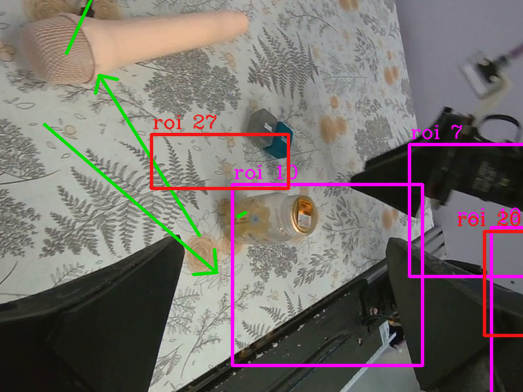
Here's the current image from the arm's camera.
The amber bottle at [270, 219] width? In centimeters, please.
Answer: 4.7 centimetres
